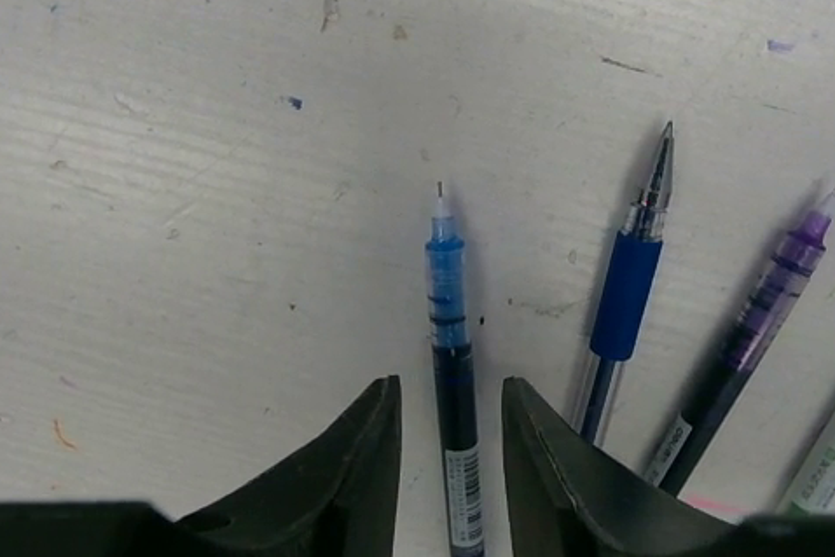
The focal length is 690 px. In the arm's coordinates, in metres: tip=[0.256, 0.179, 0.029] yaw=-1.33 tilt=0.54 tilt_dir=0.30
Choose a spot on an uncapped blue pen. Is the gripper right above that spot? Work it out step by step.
Uncapped blue pen: pixel (453, 358)
Where the gripper would land: (451, 340)
Error right in the picture ≈ 0.000 m
Error up in the picture ≈ -0.005 m
Picture right, in the arm's axes = (cos(yaw), sin(yaw)) = (cos(-1.33), sin(-1.33)) = (0.238, -0.971)
Picture up, in the arm's axes = (-sin(yaw), cos(yaw)) = (0.971, 0.238)
Move = error right · picture right + error up · picture up = 0.000 · (0.238, -0.971) + (-0.005) · (0.971, 0.238) = (-0.005, -0.001) m
Target = tip + move = (0.256, 0.179) + (-0.005, -0.001) = (0.251, 0.178) m
Distance to move = √((-0.005)² + (-0.001)²) = 0.005 m
Lined up (within 0.02 m)? 0.005 < 0.02, so yes
